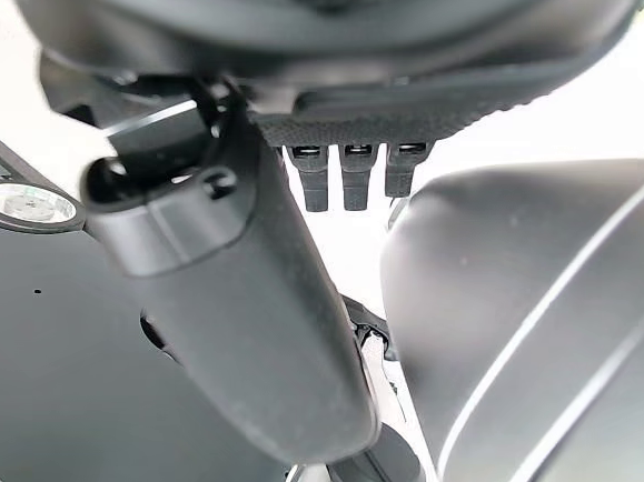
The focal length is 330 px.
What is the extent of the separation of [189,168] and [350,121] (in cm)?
3.6

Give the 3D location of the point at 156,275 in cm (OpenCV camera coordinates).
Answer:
(-3.0, 0.6, 6.0)

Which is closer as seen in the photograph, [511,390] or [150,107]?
[150,107]

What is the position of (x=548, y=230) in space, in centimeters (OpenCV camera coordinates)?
(5.5, -0.3, 8.3)

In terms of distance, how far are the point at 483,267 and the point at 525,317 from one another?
0.02 meters

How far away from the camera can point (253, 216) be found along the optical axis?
6.2 cm

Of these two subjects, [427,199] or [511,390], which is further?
[427,199]

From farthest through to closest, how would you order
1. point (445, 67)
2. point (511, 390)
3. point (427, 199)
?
point (427, 199)
point (511, 390)
point (445, 67)

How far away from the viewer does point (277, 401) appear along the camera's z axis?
0.08m

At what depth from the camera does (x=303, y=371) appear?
0.08 meters

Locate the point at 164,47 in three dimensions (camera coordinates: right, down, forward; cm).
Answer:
(-2.2, -2.7, 4.7)

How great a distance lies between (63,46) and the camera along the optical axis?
0.05 m

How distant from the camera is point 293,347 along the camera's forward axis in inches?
3.01

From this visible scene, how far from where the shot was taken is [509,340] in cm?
7.6

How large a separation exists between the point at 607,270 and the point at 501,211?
3.5 cm

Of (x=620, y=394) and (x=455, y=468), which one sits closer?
(x=620, y=394)

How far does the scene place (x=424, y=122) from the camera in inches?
2.94

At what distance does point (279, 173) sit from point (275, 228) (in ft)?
0.04

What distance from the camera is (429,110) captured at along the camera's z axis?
6.6 centimetres

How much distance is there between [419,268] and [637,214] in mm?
55

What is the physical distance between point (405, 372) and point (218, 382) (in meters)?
0.06

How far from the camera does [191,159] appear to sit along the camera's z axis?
61mm

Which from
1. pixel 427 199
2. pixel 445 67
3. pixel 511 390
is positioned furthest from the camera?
pixel 427 199
